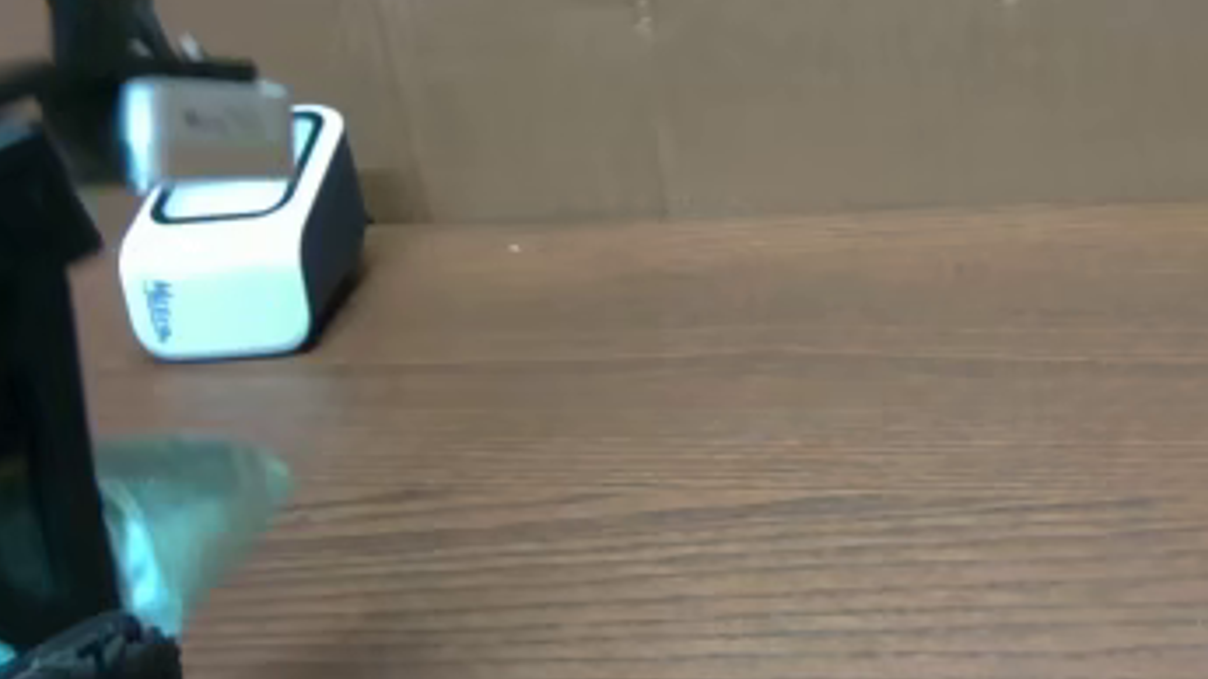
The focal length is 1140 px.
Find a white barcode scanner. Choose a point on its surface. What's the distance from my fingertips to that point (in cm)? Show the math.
Where the fingertips would meet: at (758, 678), depth ≈ 9.5 cm
White barcode scanner: at (236, 260), depth ≈ 53.1 cm
Ahead = object depth − fingertip depth = 53.1 − 9.5 = 43.6 cm
Right of the fingertips ≈ -24.6 cm
Down from the fingertips ≈ -3.5 cm
Distance = √(ahead² + right² + down²) = √(43.6² + (-24.6)² + (-3.5)²) = 50.2 cm
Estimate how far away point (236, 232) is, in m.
0.534
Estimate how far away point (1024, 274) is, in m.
0.552
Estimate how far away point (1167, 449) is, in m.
0.416
